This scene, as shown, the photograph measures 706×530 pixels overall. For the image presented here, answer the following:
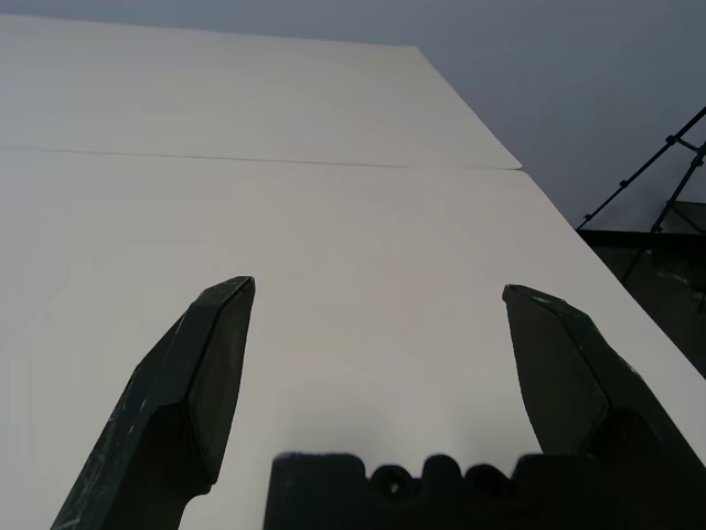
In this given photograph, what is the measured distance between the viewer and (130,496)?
6.2 cm

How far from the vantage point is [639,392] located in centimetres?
7.6

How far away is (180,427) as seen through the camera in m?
0.075

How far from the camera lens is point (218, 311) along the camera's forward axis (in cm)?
9.5

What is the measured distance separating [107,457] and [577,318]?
0.094 meters

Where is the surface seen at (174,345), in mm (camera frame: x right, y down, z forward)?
(-33, 16, 84)

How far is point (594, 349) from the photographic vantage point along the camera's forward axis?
86mm

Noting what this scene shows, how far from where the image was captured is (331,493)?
57 millimetres

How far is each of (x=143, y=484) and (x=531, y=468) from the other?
5.8 cm

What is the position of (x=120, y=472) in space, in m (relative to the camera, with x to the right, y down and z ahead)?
(-0.032, 0.030, 0.061)

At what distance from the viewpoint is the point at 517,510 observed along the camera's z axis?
0.057 metres

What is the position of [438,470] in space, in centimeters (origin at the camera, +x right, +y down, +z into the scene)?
(1.3, 2.9, 6.1)

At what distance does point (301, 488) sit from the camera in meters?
0.058

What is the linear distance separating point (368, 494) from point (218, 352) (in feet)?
0.153

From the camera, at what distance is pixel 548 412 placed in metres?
0.096
